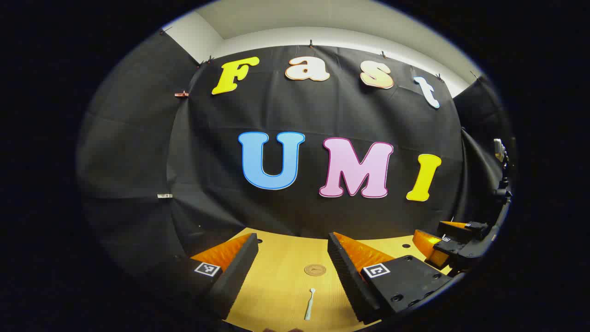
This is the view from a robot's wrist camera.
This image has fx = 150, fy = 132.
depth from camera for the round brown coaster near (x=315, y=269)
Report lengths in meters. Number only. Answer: 0.463
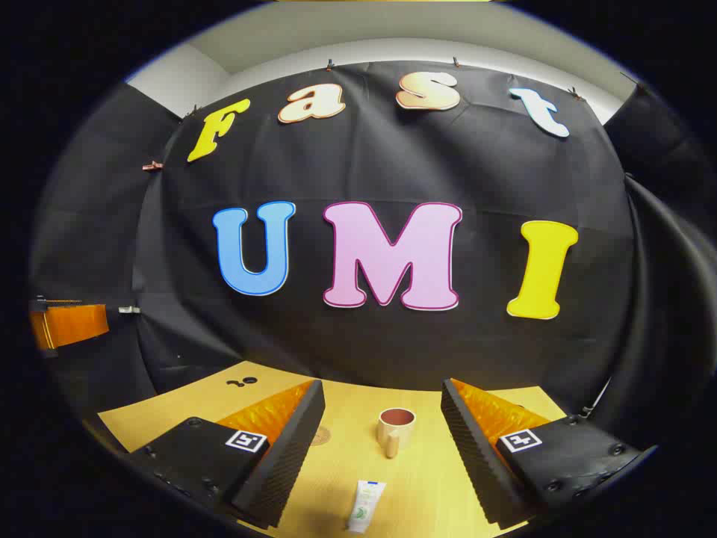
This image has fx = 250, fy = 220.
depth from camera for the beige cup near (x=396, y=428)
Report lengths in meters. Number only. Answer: 0.355
